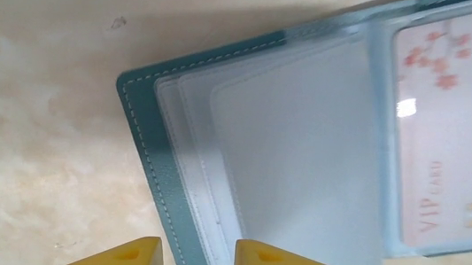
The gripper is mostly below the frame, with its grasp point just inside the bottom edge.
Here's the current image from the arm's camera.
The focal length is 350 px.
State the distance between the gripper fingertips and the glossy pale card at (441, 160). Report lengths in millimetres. 92mm
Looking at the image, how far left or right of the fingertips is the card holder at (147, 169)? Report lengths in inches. left by 0.8in
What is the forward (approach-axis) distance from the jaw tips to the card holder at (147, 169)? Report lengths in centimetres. 4.9cm
